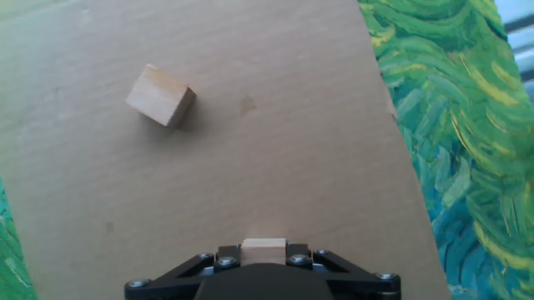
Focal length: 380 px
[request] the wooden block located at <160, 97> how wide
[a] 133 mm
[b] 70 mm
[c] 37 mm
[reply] c
